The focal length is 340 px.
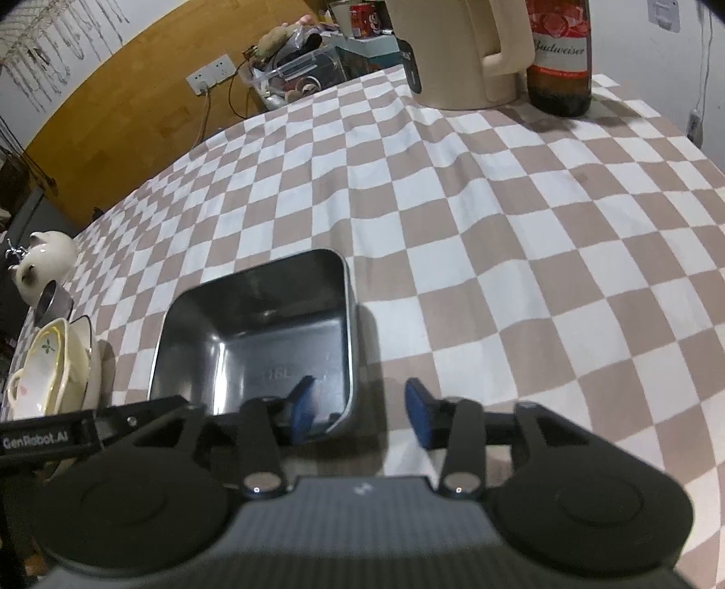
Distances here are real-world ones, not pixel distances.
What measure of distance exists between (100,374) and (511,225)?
0.386 m

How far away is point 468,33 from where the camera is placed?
226 millimetres

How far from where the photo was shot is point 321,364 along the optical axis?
20.3 centimetres

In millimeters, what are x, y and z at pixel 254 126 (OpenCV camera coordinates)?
(-164, -279, 443)

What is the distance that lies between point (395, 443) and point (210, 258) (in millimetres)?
246

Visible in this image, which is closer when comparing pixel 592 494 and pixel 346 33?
pixel 592 494

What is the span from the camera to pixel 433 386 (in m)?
0.173

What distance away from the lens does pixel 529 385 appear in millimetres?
155

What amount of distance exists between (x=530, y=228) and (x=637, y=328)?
98mm

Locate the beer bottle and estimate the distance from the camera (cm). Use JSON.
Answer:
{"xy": [561, 54], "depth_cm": 19.8}

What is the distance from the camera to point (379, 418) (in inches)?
6.83

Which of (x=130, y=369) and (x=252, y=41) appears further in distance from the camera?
(x=252, y=41)

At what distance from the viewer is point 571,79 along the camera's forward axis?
0.217m

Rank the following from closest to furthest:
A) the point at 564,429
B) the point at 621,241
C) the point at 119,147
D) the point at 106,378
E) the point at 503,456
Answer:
the point at 564,429
the point at 503,456
the point at 621,241
the point at 106,378
the point at 119,147

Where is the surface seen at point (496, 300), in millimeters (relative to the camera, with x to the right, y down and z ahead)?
(78, -5, 186)

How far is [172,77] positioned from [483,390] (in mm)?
1302

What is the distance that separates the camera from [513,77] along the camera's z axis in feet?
0.865

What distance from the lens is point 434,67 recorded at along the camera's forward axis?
0.903 feet
